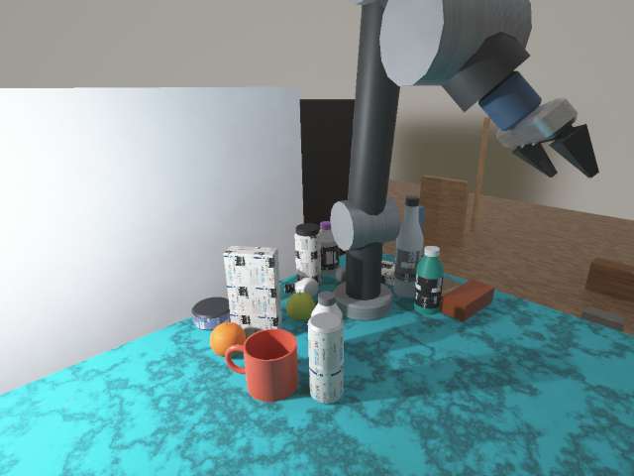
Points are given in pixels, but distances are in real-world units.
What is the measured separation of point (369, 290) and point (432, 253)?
149 mm

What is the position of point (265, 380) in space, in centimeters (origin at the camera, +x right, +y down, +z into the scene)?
(-7.7, 21.6, 59.3)

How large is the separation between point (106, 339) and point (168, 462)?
633 millimetres

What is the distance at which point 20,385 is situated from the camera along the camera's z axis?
916mm

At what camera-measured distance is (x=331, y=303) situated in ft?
2.175

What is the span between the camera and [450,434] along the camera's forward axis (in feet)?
1.783

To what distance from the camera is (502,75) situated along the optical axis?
366 mm

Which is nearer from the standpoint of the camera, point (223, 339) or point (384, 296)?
point (223, 339)

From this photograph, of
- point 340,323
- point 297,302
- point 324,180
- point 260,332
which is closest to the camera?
point 340,323

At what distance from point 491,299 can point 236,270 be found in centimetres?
56.8

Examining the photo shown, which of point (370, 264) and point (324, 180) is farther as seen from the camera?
point (324, 180)

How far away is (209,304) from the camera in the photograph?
0.823 metres

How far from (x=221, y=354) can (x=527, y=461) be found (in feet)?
1.594

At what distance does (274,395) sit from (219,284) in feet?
2.239

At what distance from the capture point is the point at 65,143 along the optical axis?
2.830ft

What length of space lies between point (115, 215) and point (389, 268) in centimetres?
70.0

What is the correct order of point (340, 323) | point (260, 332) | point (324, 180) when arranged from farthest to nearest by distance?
point (324, 180)
point (260, 332)
point (340, 323)

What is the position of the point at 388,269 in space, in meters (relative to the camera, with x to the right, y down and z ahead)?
(0.182, 0.079, 0.990)

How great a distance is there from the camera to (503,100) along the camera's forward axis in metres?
0.384

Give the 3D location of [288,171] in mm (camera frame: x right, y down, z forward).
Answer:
(-95, -225, 1317)

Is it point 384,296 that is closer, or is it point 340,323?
point 340,323

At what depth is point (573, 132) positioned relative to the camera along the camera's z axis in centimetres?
33.8

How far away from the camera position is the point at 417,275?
82.7 centimetres
